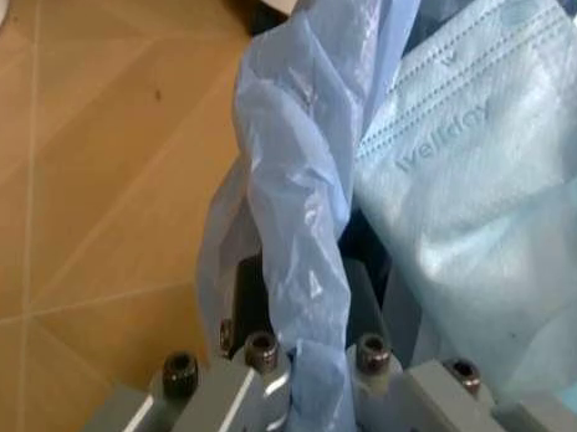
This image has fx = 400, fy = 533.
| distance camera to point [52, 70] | 64 centimetres |
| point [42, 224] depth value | 51 centimetres |
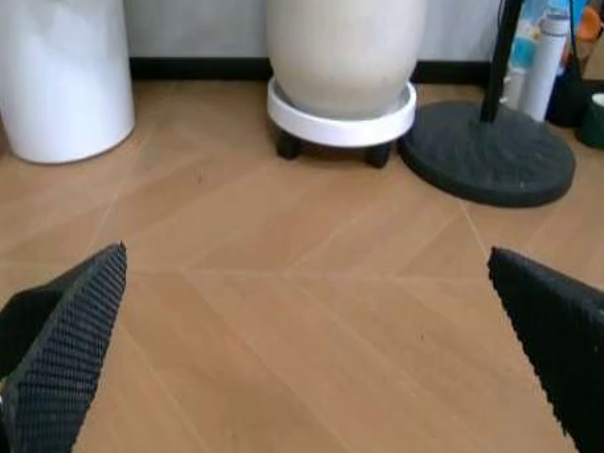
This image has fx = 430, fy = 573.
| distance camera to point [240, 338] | 71 centimetres |
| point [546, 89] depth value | 128 centimetres |
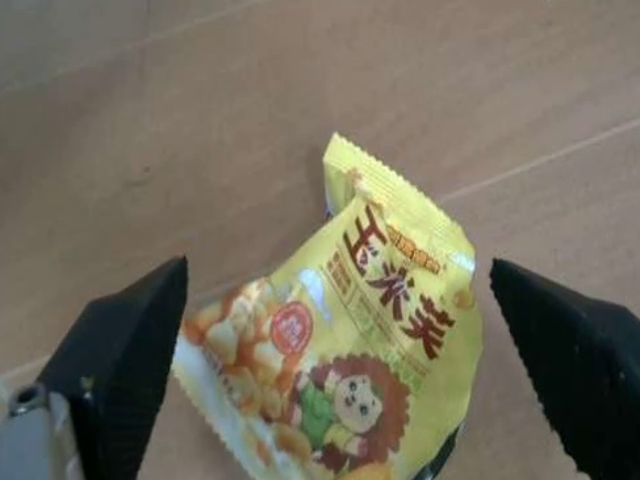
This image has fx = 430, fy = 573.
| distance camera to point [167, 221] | 21 centimetres |
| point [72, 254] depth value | 20 centimetres |
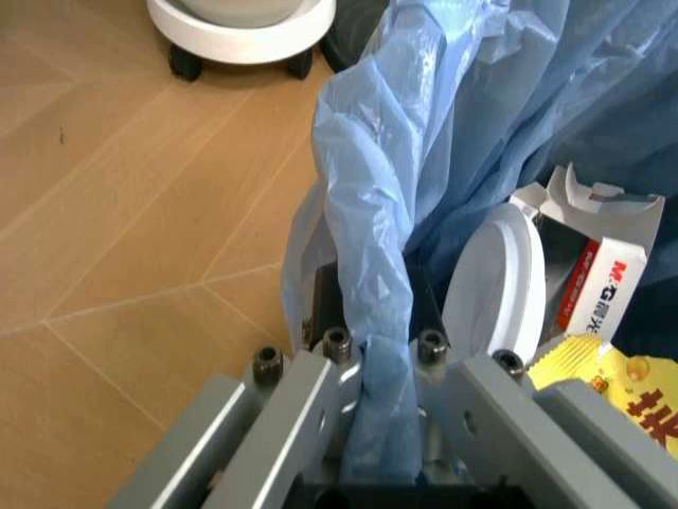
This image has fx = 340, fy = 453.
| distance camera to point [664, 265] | 17 centimetres |
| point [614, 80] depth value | 15 centimetres |
